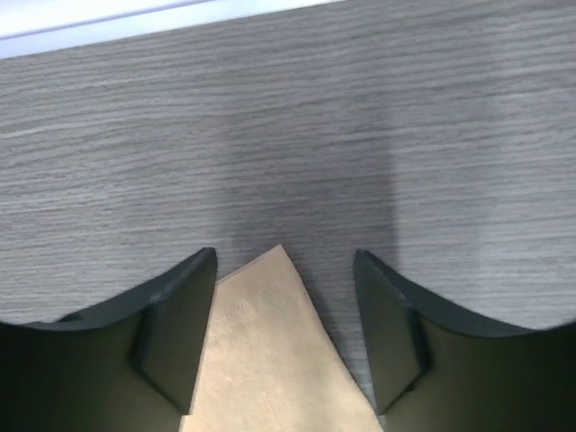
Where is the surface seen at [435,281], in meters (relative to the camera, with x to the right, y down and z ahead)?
(0.061, 0.028, 0.147)

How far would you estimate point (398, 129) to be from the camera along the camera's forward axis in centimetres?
14.6

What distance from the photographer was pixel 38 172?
182mm

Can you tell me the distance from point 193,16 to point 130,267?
0.123 meters

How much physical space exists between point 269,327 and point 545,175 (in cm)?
13.0

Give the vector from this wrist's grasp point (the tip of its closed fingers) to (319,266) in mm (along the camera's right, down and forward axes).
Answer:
(16, 5, 7)

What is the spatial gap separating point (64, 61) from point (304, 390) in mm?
198

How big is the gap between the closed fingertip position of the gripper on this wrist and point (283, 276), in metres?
0.013

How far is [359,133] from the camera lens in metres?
0.149

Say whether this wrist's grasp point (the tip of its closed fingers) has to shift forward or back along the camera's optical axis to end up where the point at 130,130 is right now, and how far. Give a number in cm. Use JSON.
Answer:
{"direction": "forward", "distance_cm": 2.1}

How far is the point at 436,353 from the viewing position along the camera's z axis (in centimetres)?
6.7

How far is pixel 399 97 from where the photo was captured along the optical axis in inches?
5.71

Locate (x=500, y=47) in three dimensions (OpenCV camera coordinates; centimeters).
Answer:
(8.3, -6.6, 13.7)

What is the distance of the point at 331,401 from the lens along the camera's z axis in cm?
15.8

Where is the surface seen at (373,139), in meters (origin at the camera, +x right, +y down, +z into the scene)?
(0.036, -0.032, 0.148)

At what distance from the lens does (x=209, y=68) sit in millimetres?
160

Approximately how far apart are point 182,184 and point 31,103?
95mm

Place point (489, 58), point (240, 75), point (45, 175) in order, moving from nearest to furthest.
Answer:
point (489, 58) → point (240, 75) → point (45, 175)

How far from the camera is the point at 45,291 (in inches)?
7.30

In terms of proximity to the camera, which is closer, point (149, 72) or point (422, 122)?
point (422, 122)

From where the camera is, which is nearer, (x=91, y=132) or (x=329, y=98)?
(x=329, y=98)

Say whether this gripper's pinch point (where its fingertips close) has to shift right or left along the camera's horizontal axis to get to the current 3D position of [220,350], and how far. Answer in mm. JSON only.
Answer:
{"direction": "left", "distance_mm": 30}

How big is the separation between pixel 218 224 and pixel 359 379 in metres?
0.095

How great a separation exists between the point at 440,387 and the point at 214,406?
0.445 ft

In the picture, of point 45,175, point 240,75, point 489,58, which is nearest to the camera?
point 489,58

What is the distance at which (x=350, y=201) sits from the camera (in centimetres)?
15.2

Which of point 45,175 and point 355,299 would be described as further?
point 45,175
